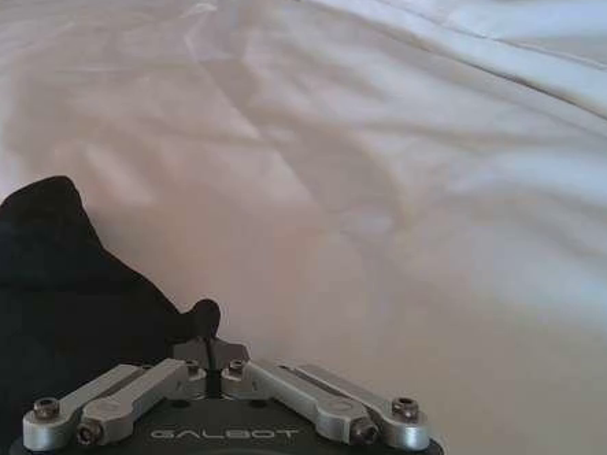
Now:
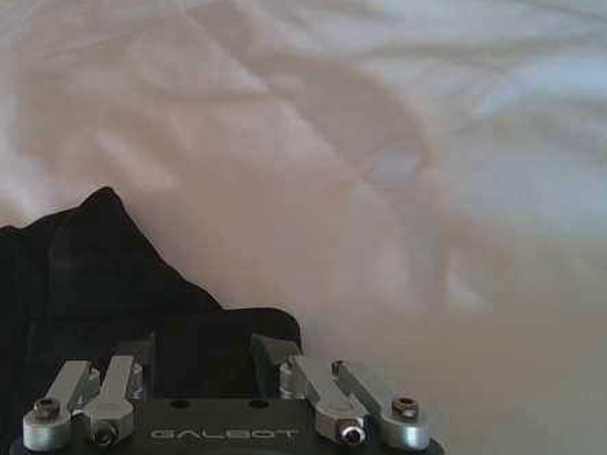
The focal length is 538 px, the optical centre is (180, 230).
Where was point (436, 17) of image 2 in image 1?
[429, 102]
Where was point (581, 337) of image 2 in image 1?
[526, 403]
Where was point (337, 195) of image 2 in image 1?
[310, 239]
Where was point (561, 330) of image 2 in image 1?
[507, 394]
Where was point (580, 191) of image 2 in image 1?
[541, 271]
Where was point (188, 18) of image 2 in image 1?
[199, 66]
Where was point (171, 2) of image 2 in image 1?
[186, 50]
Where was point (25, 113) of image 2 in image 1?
[22, 116]
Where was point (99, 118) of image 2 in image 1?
[93, 134]
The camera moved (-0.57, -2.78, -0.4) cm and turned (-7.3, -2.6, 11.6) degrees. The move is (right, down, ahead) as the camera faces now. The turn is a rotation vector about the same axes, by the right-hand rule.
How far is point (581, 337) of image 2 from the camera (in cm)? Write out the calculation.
Same point in image 1: (526, 403)
Lens distortion: small
With the camera's turn undone = (526, 403) rotated by (7.3, 2.6, -11.6) degrees = (574, 260)
Shift in y = 260 − 337 = -77 px
Pixels from centre = 260 − 230 = 30 px
Depth = (focal length × move down − pixels from centre × move ahead) / shift = (538 × (-2.78) − 30 × (-0.4)) / (-77) = (-1495.64 − (-12)) / (-77) = -1483.64 / (-77) = 19.3 cm
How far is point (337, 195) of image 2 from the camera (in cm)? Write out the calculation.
Same point in image 1: (310, 239)
Lens distortion: small
With the camera's turn undone = (310, 239) rotated by (7.3, 2.6, -11.6) degrees = (329, 141)
Shift in y = 141 − 195 = -54 px
Pixels from centre = 141 − 230 = -89 px
Depth = (focal length × move down − pixels from centre × move ahead) / shift = (538 × (-2.78) − (-89) × (-0.4)) / (-54) = (-1495.64 − 35.6) / (-54) = -1531.24 / (-54) = 28.4 cm
